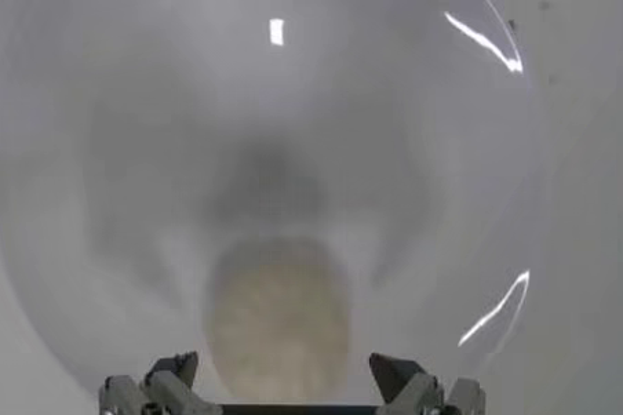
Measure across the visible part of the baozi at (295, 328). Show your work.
Real size ≈ 8.4 cm
Edges: (208, 328), (348, 328)
Size in pixels = 348 - 208 = 140 px
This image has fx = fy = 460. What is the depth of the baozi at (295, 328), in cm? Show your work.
Depth = focal length * real size / size in pixels = 460 * 8.4 / 140 = 27.6 cm
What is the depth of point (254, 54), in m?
0.268
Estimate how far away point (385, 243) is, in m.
0.285
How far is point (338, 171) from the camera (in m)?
0.280
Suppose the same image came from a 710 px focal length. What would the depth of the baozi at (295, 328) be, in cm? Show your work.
Depth = focal length * real size / size in pixels = 710 * 8.4 / 140 = 42.6 cm
